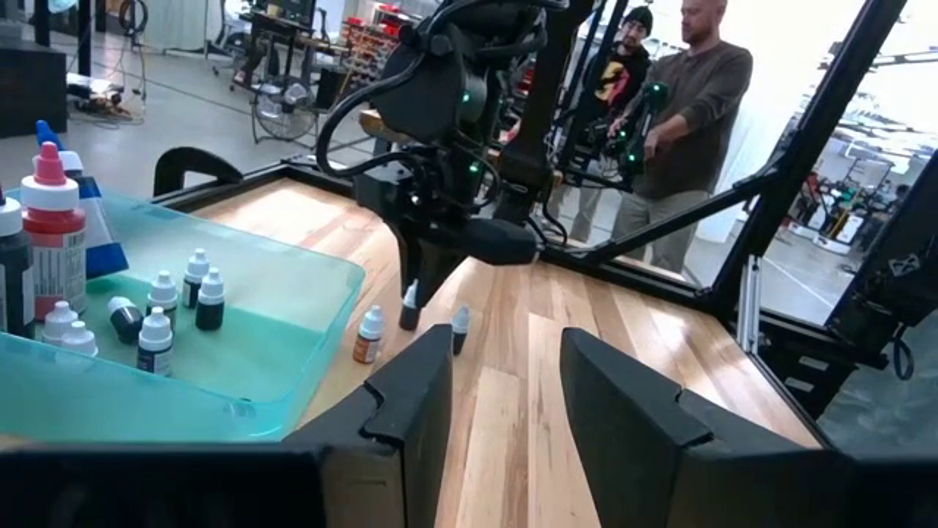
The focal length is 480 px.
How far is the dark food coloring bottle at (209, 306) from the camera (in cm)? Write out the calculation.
Physical size ≈ 4.5 cm
Edges: (209, 270), (209, 329)
Size in the image = 329 − 270 = 59 px
Depth = focal length × physical size / size in the image = 480 × 4.5 / 59 = 36.6 cm
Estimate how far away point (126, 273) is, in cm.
39.1
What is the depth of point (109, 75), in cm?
390.2
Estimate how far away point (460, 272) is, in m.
0.621
